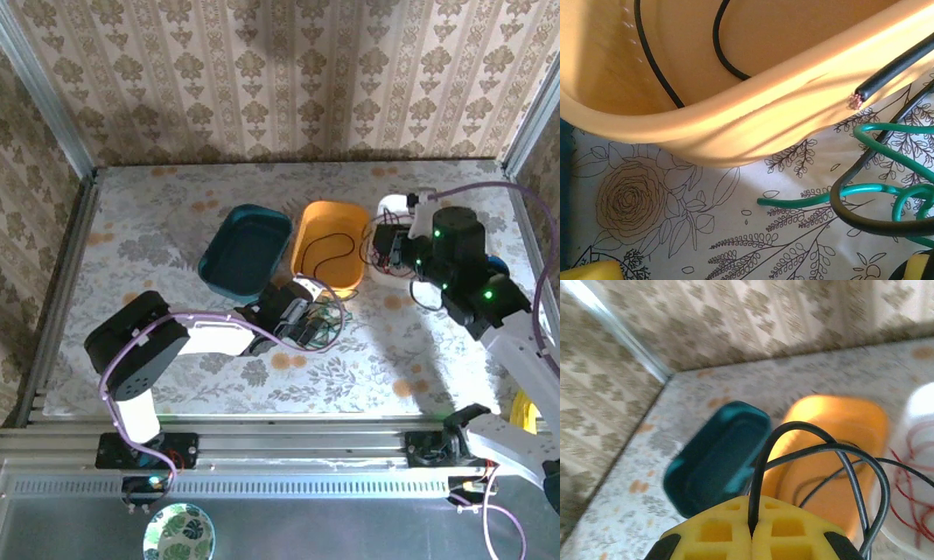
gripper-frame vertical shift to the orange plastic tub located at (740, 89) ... up 6 centimetres
